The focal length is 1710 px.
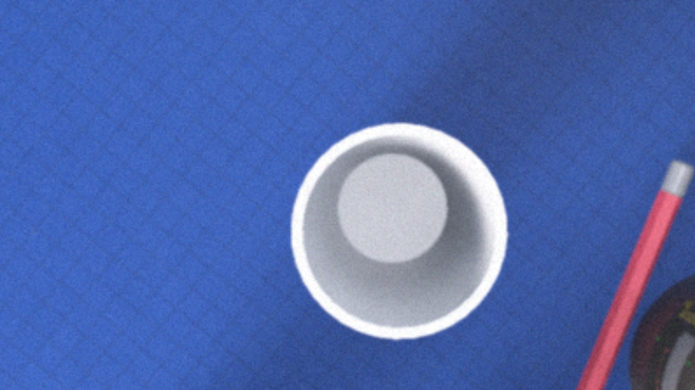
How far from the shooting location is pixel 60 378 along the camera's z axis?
26.06 inches

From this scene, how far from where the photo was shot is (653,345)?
0.620 metres

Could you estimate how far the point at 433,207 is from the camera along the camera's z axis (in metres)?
0.653

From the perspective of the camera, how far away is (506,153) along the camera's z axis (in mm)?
656

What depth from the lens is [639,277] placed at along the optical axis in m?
0.649

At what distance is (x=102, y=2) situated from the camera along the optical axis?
65.3cm

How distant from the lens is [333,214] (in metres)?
0.636

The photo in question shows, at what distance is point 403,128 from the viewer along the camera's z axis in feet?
1.774
